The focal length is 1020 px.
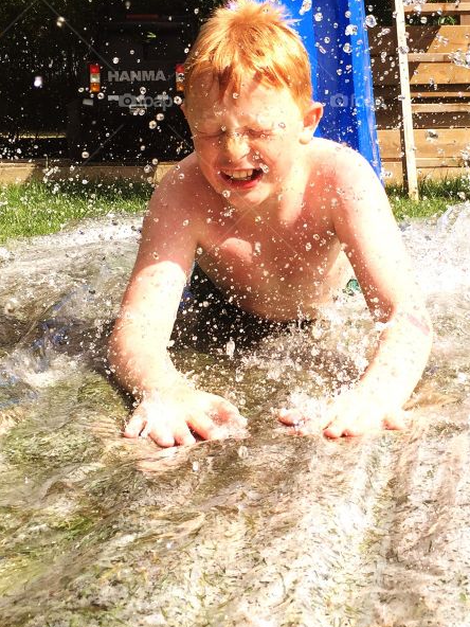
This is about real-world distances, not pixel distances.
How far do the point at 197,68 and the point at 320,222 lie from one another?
52cm

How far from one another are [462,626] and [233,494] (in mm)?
546

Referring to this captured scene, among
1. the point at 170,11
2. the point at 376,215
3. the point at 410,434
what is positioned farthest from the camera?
the point at 170,11

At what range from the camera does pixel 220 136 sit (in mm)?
2342

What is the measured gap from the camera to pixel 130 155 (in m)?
9.65

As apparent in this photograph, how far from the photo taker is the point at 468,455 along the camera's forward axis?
1785 mm

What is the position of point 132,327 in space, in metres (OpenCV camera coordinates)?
(-0.24, 0.03, 2.42)

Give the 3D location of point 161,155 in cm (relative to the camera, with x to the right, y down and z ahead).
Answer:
(-67, -145, 938)

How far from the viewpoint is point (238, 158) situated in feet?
7.72

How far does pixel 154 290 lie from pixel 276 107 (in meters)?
0.54

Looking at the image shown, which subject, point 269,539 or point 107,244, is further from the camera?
point 107,244

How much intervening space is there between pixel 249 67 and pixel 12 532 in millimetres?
1169

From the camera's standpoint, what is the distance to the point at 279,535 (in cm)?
149

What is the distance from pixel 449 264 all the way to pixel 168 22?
7.13 meters

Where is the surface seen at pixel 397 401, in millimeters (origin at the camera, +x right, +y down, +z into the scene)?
(333, 181, 2076)

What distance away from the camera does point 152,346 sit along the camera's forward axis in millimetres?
2361

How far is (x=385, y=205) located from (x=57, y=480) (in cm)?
113

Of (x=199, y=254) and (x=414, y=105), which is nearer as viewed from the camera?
(x=199, y=254)

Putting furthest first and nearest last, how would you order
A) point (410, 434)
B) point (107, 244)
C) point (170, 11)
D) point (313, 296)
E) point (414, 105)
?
point (170, 11) → point (414, 105) → point (107, 244) → point (313, 296) → point (410, 434)

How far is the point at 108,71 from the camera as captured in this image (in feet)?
32.1

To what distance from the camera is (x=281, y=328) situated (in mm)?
3033

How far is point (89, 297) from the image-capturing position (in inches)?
134
